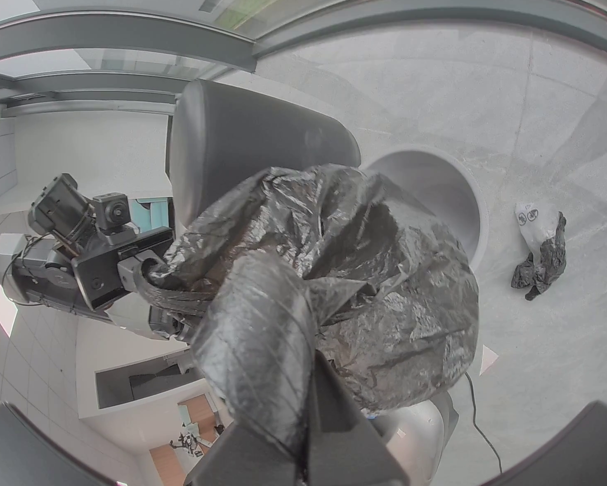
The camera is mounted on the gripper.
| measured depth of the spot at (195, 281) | 14.6cm. |
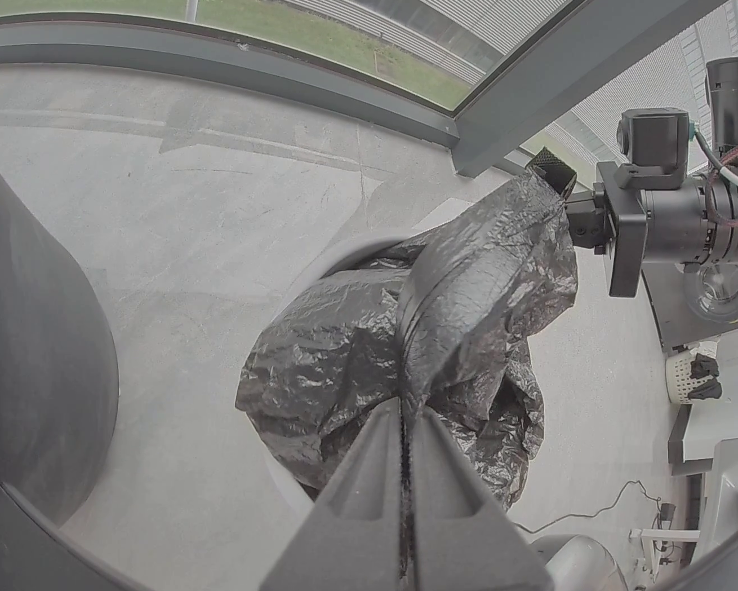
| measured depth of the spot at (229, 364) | 35.1cm. |
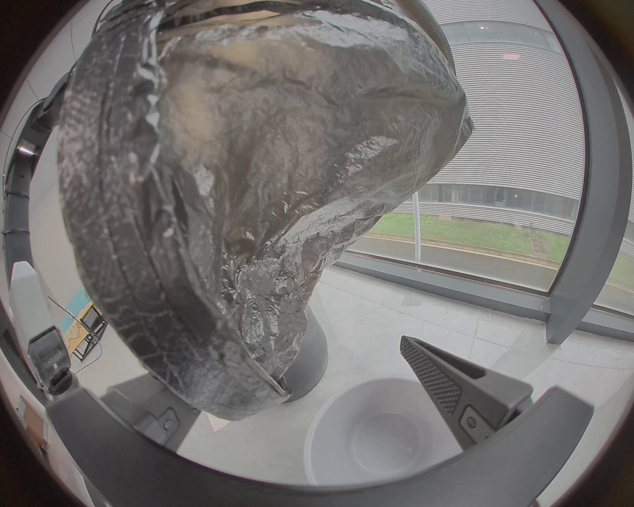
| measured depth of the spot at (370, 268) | 75.0cm. |
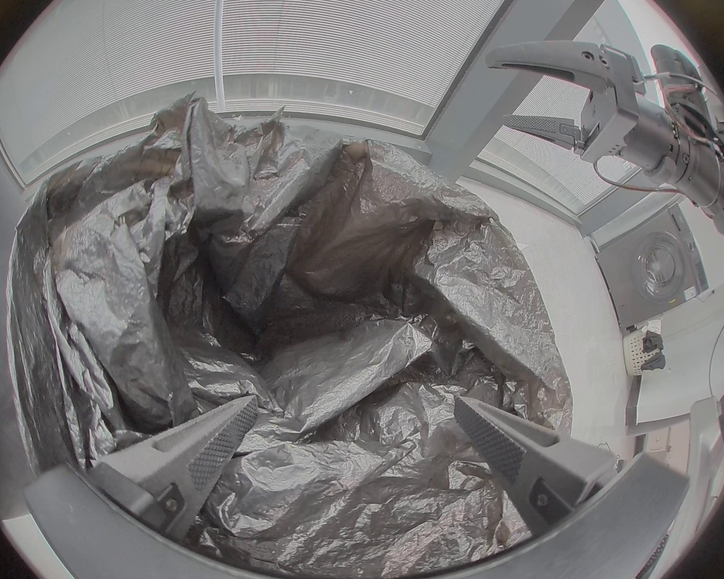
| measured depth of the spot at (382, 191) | 10.9cm. |
